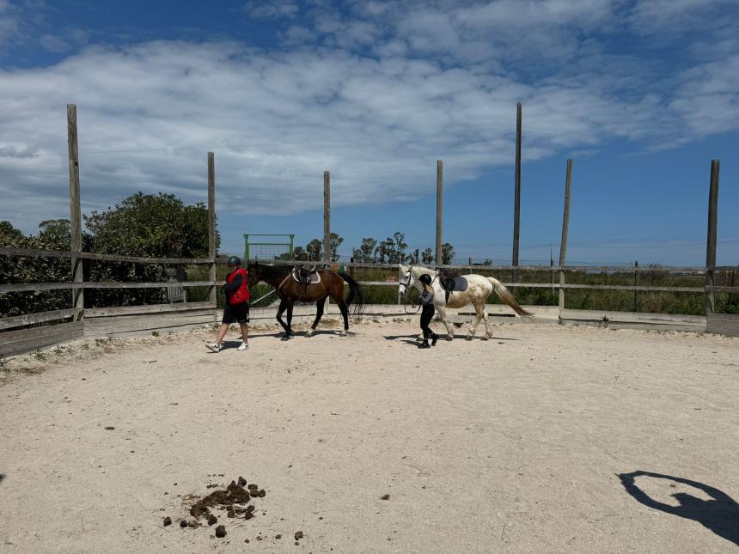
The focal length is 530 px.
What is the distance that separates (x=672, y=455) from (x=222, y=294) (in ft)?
36.2

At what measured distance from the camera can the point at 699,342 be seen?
37.1 feet

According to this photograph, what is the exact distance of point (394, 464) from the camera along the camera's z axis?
4.18 metres

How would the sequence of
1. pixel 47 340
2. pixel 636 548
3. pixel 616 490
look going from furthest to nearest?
pixel 47 340 > pixel 616 490 > pixel 636 548

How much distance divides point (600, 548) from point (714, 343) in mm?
10103

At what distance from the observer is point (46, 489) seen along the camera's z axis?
3631mm

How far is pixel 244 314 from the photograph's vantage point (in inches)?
360

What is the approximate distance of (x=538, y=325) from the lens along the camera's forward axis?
13898 millimetres

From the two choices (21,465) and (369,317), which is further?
(369,317)

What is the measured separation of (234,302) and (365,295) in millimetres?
5921

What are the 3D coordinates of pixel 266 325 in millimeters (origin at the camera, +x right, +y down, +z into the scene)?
(-2424, 1136, 12516)

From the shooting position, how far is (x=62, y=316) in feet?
28.3

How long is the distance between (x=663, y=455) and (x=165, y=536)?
12.7ft

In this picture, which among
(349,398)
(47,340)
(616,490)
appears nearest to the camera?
(616,490)

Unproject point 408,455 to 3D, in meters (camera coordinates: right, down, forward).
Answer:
(0.32, 1.47, 4.36)

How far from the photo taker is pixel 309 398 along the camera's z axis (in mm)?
6059

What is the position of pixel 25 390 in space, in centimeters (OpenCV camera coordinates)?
(-396, 130, 610)

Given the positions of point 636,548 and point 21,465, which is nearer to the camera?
point 636,548

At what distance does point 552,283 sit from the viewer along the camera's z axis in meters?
14.9

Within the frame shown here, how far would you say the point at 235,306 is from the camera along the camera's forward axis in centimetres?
909

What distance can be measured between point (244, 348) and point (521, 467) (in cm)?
603

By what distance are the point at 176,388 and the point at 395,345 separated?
457 centimetres

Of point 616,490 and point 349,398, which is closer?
point 616,490
